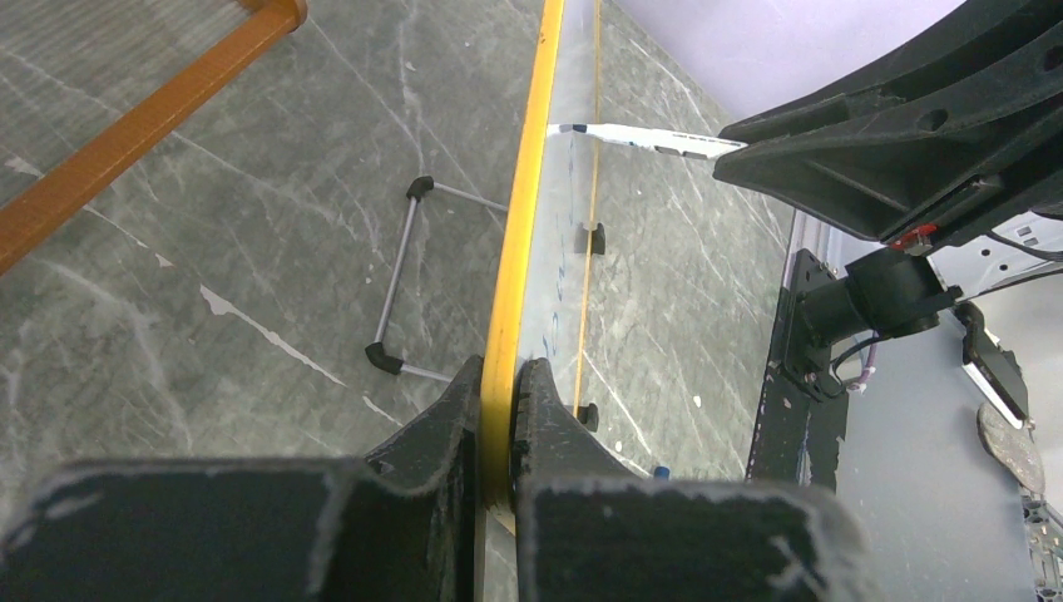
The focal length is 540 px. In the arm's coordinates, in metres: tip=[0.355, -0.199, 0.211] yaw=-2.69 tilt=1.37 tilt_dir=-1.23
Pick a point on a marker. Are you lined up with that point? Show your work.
Marker: pixel (673, 143)
Spot straight below the gripper: (343, 467)
Error right in the picture ~ 0.078 m
Error up in the picture ~ 0.117 m
Picture right, in the arm's axes = (cos(yaw), sin(yaw)) = (cos(-2.69), sin(-2.69)) = (-0.900, -0.436)
Picture up, in the arm's axes = (-sin(yaw), cos(yaw)) = (0.436, -0.900)
Move = error right * picture right + error up * picture up = 0.078 * (-0.900, -0.436) + 0.117 * (0.436, -0.900) = (-0.019, -0.139) m
Goal = tip + move = (0.355, -0.199) + (-0.019, -0.139) = (0.336, -0.338) m
Distance to move = sqrt((-0.019)**2 + (-0.139)**2) = 0.140 m
Lined up (within 0.02 m)? 0.140 >= 0.02, so no
